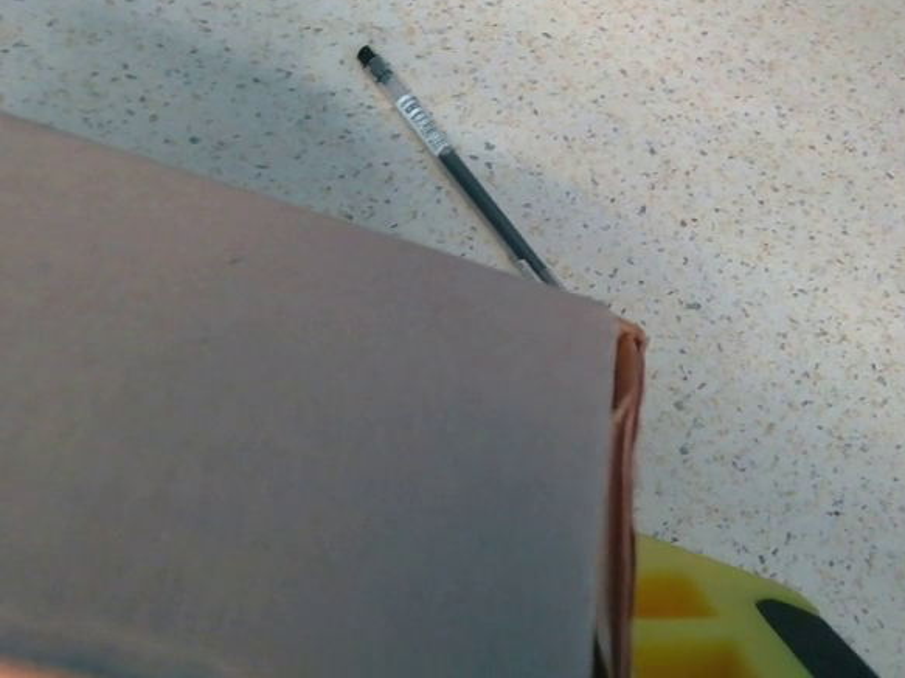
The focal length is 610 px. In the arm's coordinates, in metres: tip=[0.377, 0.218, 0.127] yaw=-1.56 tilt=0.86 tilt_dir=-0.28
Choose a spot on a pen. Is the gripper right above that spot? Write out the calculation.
Pen: at (530, 262)
Going straight down, the gripper lands at: (394, 535)
Offset right in the picture ≈ 0.045 m
Offset up in the picture ≈ 0.099 m
Picture right, in the arm's axes = (cos(yaw), sin(yaw)) = (cos(-1.56), sin(-1.56)) = (0.011, -1.000)
Picture up, in the arm's axes = (-sin(yaw), cos(yaw)) = (1.000, 0.011)
Move = offset right * picture right + offset up * picture up = 0.045 * (0.011, -1.000) + 0.099 * (1.000, 0.011) = (0.099, -0.044) m
New position = tip + move = (0.377, 0.218) + (0.099, -0.044) = (0.476, 0.174) m
Length of the move = sqrt(0.099^2 + (-0.044)^2) = 0.108 m
Lined up (within 0.02 m)? 0.108 >= 0.02, so no
